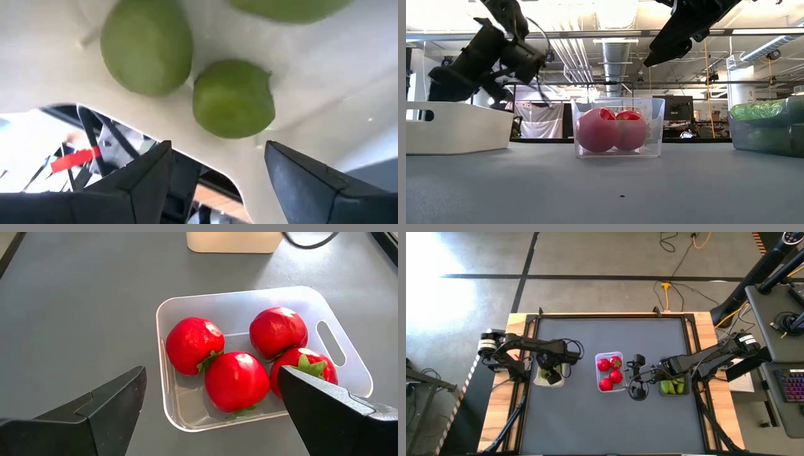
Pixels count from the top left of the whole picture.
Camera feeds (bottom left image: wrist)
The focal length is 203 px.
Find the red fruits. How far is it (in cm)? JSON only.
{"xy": [194, 344], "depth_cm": 21.7}
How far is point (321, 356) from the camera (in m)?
0.211
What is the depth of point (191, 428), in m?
0.234
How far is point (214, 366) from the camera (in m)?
0.214
